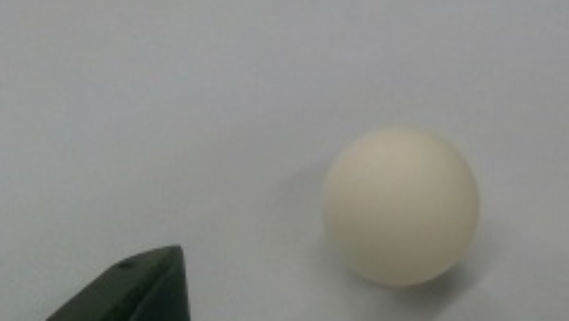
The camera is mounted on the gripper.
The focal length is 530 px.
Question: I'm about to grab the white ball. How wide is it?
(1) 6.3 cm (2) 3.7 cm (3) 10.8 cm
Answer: (2) 3.7 cm

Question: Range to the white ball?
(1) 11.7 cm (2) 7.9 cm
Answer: (1) 11.7 cm

